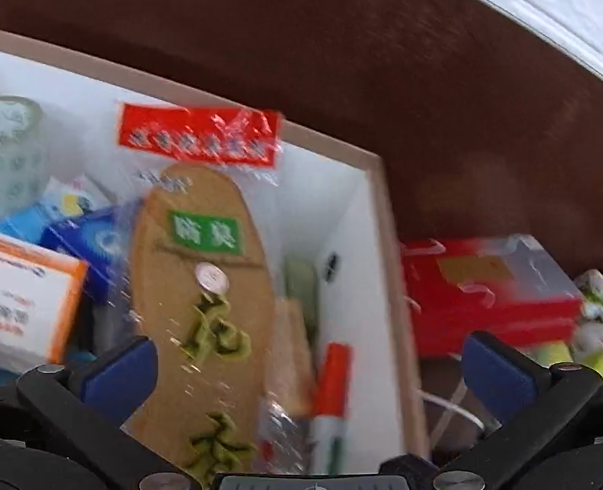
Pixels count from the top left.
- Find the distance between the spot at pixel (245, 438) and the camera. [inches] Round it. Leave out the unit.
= 9
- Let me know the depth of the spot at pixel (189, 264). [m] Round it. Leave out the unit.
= 0.25
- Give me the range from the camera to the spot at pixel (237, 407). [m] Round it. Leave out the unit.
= 0.22
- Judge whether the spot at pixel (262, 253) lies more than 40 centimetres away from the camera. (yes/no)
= no
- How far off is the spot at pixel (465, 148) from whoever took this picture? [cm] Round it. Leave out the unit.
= 35
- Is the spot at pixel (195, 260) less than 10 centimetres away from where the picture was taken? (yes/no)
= no
